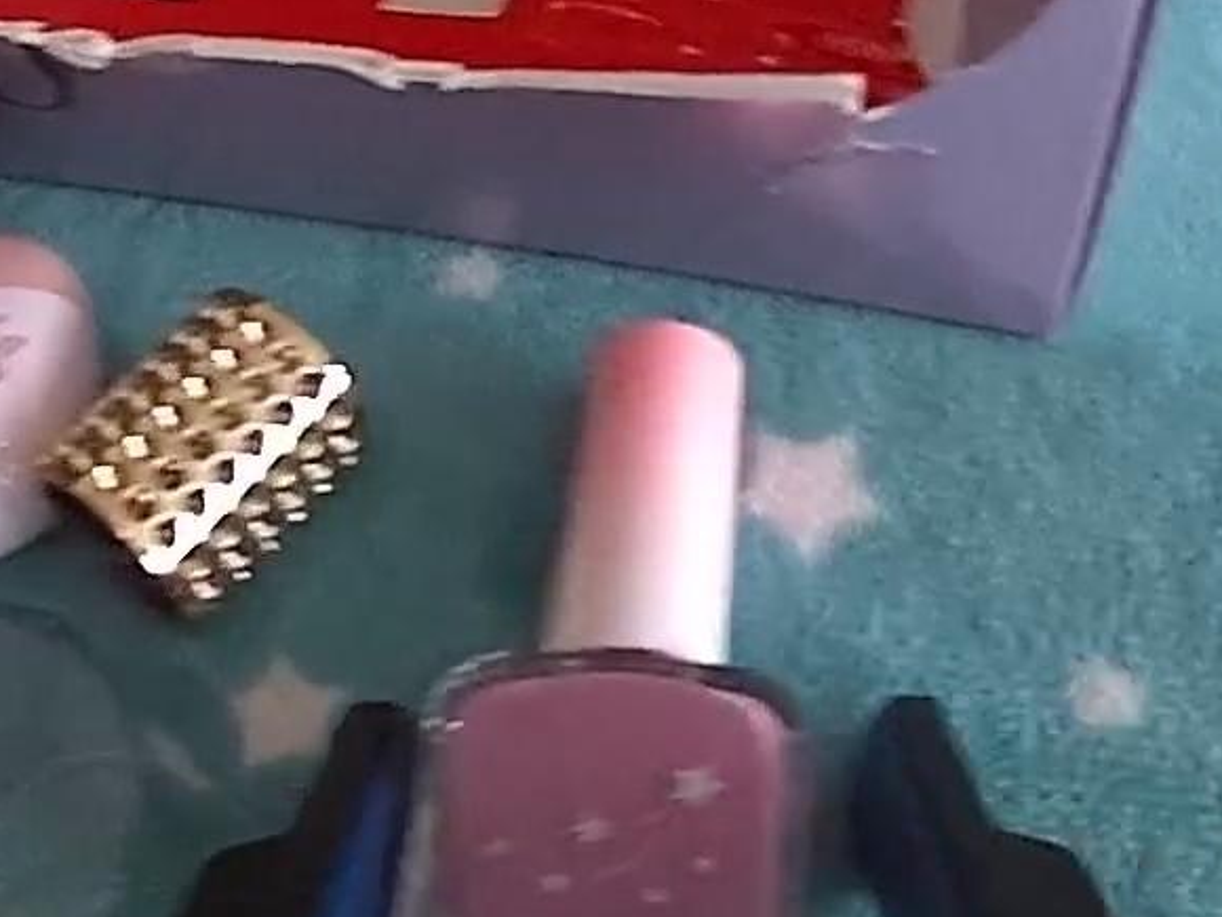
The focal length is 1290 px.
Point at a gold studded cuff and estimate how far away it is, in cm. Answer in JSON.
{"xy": [213, 477], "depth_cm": 12.4}
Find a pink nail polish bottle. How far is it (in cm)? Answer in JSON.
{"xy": [624, 825], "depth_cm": 10.2}
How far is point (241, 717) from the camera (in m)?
0.128
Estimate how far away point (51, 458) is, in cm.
12.3
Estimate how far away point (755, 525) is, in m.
0.142
